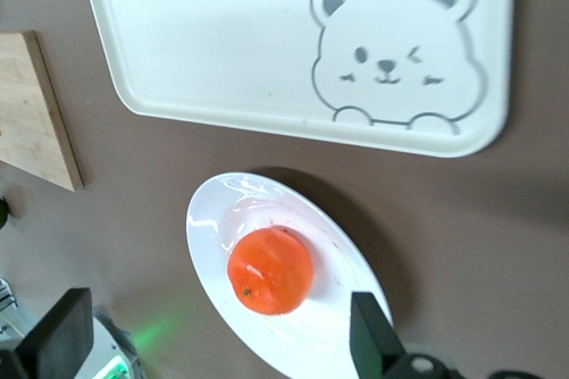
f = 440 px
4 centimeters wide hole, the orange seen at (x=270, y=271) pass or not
No
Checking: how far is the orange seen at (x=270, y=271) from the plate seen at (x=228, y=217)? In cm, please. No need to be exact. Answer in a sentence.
The Euclidean distance from the orange seen at (x=270, y=271) to the plate seen at (x=228, y=217) measures 8 centimeters.
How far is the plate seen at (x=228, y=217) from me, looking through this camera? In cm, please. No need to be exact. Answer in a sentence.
The camera sees the plate seen at (x=228, y=217) at a depth of 42 centimeters.
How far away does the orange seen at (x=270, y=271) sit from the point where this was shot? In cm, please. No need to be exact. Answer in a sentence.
The z-distance from the camera to the orange seen at (x=270, y=271) is 35 centimeters.
